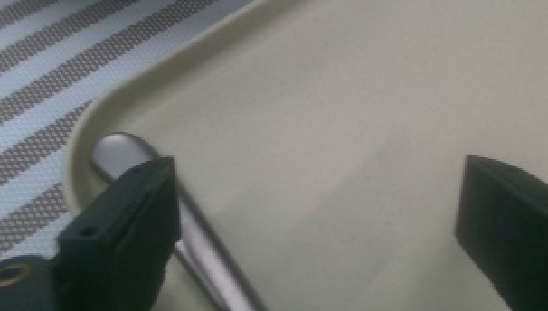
pixel of the handle	(196,252)
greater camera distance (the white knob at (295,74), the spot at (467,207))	No white knob in this image.
